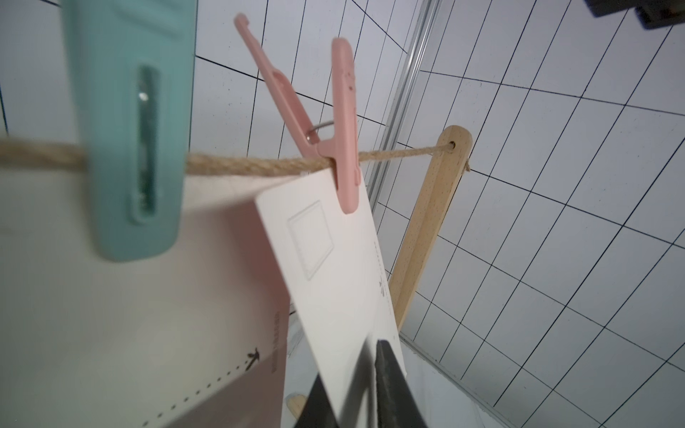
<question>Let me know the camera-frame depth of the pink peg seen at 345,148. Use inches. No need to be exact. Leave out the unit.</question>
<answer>3</answer>
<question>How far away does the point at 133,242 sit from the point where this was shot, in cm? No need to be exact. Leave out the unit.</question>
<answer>5</answer>
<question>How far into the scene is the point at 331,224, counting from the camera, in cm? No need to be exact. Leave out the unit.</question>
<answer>8</answer>
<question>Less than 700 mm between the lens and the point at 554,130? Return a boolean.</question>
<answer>True</answer>
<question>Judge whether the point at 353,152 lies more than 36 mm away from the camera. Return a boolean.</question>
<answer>True</answer>
